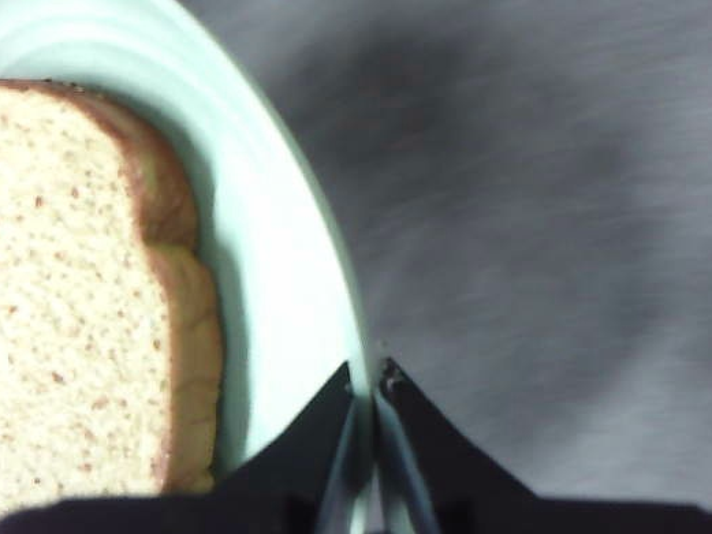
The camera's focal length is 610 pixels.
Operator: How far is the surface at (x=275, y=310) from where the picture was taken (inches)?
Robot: 6.0 in
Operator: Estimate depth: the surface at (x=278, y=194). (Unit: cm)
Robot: 14.5 cm
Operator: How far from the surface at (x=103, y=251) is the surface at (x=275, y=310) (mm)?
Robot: 44 mm
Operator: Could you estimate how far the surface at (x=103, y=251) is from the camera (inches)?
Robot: 6.0 in
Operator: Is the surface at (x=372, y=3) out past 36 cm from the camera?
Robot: No
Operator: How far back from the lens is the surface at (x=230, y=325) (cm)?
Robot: 16.0 cm
